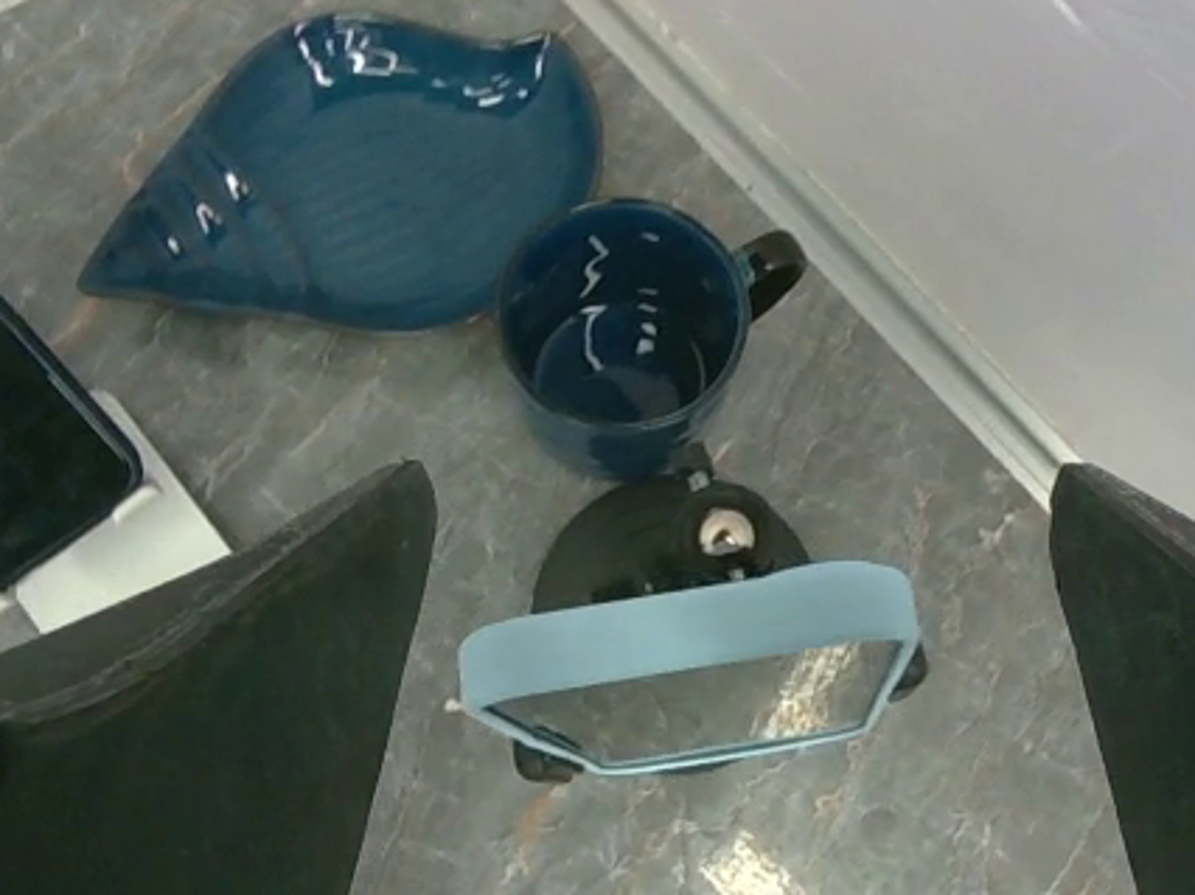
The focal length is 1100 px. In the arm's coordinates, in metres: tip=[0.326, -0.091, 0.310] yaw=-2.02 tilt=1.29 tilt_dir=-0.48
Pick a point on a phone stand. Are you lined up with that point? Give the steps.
Phone stand: pixel (155, 537)
Spot straight below the gripper: (671, 708)
Gap right in the picture ≈ -0.195 m
Gap up in the picture ≈ 0.058 m
Picture right, in the arm's axes = (cos(yaw), sin(yaw)) = (cos(-2.02), sin(-2.02)) = (-0.434, -0.901)
Picture up, in the arm's axes = (-sin(yaw), cos(yaw)) = (0.901, -0.434)
Move = gap right × picture right + gap up × picture up = -0.195 × (-0.434, -0.901) + 0.058 × (0.901, -0.434) = (0.137, 0.151) m
Goal = tip + move = (0.326, -0.091) + (0.137, 0.151) = (0.463, 0.060) m
Distance to move = √(0.137² + 0.151²) = 0.204 m
Lined up (within 0.02 m)? 0.204 ≥ 0.02, so no
